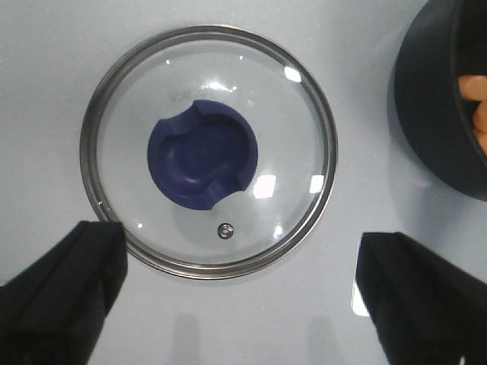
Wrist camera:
<question>What would you say the width of the lid is? Reply in plain English.</question>
<answer>Close to 17.4 cm.</answer>
<question>Work out how far the lid is from the camera's viewpoint. Reply in plain English.</question>
<answer>Somewhere near 21.1 cm.</answer>
